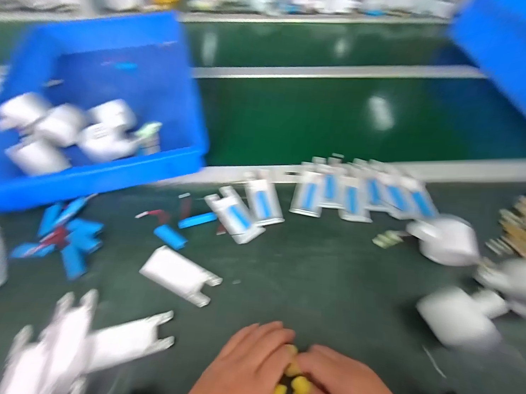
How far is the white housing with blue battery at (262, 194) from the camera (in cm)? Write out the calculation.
Edge pixels: (254, 170), (269, 224)
Real size ≈ 9.9 cm
Size in pixels = √((269 - 254)² + (224 - 170)²) = 56 px
Focal length ≈ 230 px
Depth = focal length · real size / size in pixels = 230 · 9.9 / 56 = 40.7 cm
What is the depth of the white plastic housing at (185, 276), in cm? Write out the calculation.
Edge pixels: (145, 262), (210, 300)
Real size ≈ 10.7 cm
Size in pixels = √((210 - 145)² + (300 - 262)²) = 75 px
Depth = focal length · real size / size in pixels = 230 · 10.7 / 75 = 32.8 cm
